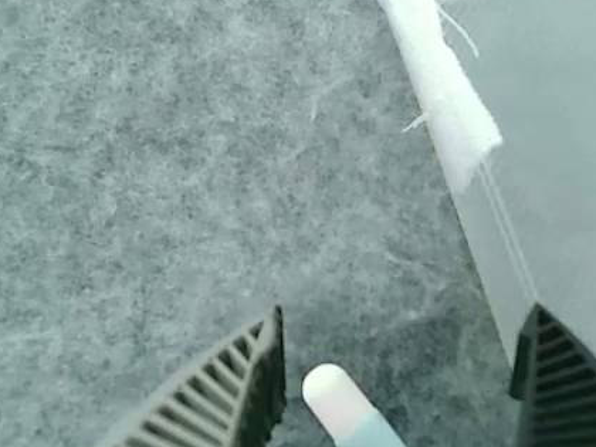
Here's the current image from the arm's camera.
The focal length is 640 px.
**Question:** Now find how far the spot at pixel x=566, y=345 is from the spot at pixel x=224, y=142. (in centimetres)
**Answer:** ~9.5 cm

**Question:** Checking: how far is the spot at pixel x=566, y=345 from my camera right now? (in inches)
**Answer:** The spot at pixel x=566, y=345 sits about 4.3 in away.

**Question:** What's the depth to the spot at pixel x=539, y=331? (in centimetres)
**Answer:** Estimated at 11.5 cm.

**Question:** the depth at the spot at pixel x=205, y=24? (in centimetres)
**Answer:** I'd estimate 17.2 cm.

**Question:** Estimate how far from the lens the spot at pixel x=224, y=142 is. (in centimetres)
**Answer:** The camera is 16.4 cm from the spot at pixel x=224, y=142.

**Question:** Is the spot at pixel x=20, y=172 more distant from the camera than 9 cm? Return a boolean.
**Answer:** true

